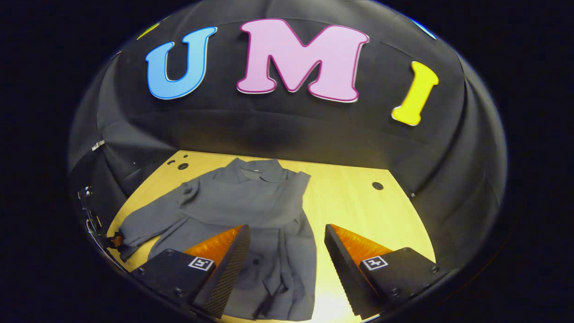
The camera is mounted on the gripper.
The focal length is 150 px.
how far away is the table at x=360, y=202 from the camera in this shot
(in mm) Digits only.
456
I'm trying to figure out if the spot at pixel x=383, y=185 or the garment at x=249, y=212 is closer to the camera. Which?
garment at x=249, y=212
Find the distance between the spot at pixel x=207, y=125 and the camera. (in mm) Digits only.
493
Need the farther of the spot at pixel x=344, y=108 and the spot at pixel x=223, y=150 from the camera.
spot at pixel x=223, y=150
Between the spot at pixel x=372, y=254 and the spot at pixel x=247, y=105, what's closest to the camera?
spot at pixel x=372, y=254
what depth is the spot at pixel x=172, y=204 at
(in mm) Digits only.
342
